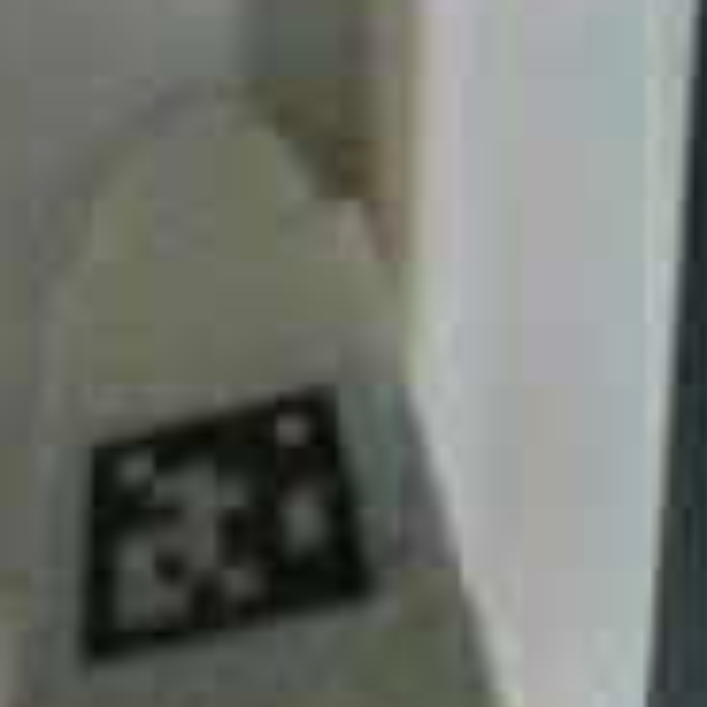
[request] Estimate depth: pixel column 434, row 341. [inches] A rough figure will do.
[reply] The depth is 5 in.
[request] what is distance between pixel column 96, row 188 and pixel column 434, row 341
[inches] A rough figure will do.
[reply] I get 2 in.
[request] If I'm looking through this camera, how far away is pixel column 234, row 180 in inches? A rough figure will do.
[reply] 5 in or so.
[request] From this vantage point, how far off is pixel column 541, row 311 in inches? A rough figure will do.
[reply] Close to 5 in.
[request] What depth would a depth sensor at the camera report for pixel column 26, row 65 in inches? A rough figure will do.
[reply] Roughly 6 in from the viewpoint.
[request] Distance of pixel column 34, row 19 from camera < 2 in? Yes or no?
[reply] No.
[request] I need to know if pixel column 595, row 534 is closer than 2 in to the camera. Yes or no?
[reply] No.
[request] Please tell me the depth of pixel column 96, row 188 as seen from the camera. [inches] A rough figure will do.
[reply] Depth: 6 in.
